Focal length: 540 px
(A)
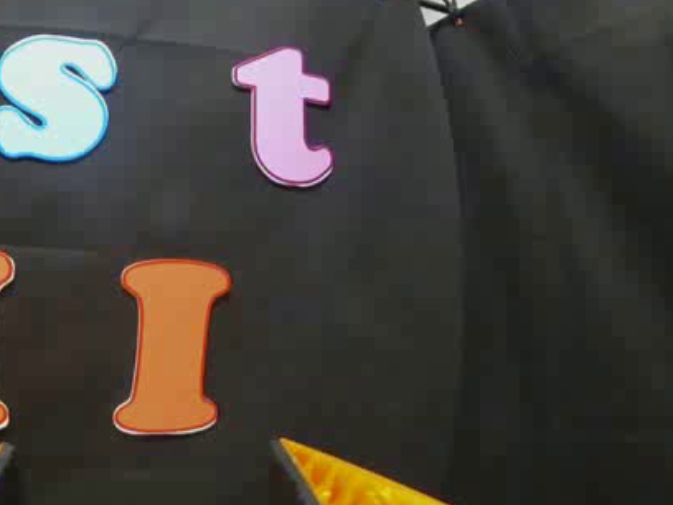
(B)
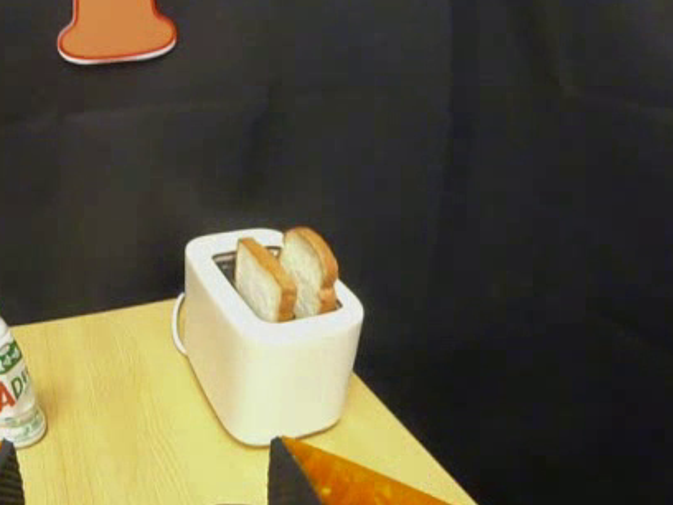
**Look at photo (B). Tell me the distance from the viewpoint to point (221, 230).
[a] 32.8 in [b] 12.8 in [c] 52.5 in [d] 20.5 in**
[a] 32.8 in

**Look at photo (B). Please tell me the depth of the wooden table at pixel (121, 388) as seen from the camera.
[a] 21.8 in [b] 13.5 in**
[a] 21.8 in

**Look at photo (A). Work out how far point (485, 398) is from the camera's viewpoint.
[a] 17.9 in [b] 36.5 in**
[b] 36.5 in

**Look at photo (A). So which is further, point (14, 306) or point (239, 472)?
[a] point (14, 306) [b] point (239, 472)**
[b] point (239, 472)

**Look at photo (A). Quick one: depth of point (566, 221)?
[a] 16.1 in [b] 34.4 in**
[b] 34.4 in

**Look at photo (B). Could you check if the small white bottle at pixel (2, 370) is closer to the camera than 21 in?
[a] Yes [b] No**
[a] Yes

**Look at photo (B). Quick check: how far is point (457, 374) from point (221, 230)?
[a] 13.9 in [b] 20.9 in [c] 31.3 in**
[b] 20.9 in

